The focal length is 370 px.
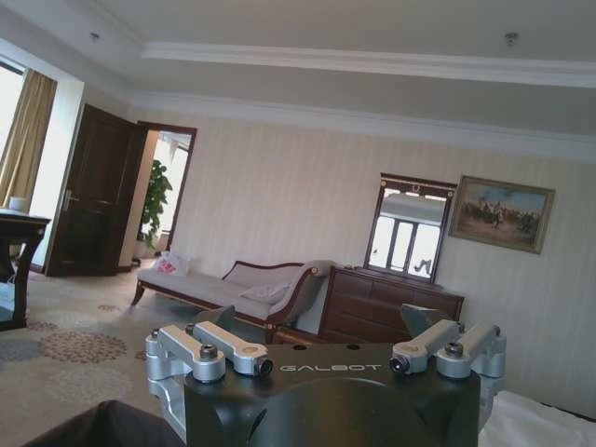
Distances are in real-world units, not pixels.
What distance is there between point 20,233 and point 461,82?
11.251 ft

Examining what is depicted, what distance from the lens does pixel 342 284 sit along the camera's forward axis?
3.432m

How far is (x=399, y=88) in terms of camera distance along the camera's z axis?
124.95 inches

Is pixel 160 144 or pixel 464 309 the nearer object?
pixel 464 309

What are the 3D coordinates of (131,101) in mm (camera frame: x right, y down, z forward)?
(-2177, -1646, 4778)

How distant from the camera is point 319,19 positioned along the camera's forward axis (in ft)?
8.603

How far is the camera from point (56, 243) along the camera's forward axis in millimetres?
4140

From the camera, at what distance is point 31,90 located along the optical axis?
4270 mm

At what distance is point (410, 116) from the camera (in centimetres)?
380.0

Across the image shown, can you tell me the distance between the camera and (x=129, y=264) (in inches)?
202.98

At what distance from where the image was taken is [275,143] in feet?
13.944

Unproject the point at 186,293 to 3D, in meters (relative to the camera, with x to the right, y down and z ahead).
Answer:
(-1.108, 0.663, 3.639)

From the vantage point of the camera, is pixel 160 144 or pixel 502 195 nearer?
pixel 502 195

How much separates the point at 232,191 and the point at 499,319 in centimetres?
311.7

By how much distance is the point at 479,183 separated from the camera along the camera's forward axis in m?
3.610

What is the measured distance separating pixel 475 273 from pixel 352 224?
4.254 ft

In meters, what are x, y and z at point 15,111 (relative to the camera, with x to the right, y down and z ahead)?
(-3.281, -1.341, 4.233)

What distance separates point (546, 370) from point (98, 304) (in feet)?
14.091

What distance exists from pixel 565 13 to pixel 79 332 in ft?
12.774

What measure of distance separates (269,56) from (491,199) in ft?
8.191

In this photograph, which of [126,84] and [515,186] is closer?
[515,186]
